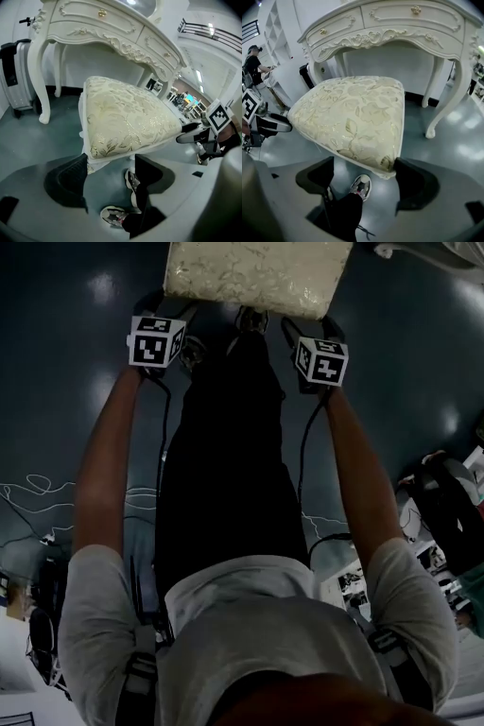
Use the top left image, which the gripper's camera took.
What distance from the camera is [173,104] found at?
5612 mm

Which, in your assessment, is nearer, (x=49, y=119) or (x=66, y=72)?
(x=49, y=119)

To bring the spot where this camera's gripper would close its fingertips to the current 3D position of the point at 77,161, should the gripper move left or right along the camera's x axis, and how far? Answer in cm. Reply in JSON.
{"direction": "left", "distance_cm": 3.4}

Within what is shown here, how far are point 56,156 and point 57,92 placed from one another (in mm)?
605

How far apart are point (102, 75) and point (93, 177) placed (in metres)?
0.883

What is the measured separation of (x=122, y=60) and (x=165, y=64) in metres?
0.457

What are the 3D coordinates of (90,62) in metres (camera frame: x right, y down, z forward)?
(-0.279, -0.556, 0.522)

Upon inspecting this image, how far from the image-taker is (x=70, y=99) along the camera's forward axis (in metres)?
0.619

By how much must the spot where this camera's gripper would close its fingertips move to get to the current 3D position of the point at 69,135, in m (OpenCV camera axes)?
(-0.345, 0.053, 0.296)

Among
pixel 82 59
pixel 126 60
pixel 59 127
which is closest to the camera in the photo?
pixel 59 127

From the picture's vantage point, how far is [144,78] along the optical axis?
2.512 feet

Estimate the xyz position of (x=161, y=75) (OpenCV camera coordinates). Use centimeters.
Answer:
(27.8, -30.5, 41.0)

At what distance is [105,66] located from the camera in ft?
1.988

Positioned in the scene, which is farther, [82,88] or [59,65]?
[82,88]

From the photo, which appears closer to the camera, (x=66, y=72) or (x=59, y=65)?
(x=59, y=65)

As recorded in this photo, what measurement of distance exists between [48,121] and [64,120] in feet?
0.426

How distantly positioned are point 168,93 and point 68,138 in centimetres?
87.7

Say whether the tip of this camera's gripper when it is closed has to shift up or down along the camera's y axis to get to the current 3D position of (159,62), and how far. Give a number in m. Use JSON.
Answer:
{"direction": "up", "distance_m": 0.403}

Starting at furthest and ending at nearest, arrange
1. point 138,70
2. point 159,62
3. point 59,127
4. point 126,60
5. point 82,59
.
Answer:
point 138,70 → point 126,60 → point 82,59 → point 59,127 → point 159,62

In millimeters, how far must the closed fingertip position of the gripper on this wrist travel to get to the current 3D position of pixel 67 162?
77

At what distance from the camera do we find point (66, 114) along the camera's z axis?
49.4cm

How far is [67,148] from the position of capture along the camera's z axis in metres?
0.353

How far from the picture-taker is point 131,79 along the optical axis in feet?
2.706

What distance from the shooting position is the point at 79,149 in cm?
38.7

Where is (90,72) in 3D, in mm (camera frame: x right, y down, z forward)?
(-301, -490, 594)

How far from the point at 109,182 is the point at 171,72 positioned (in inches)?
32.90

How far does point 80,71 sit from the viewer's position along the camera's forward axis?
0.544 metres
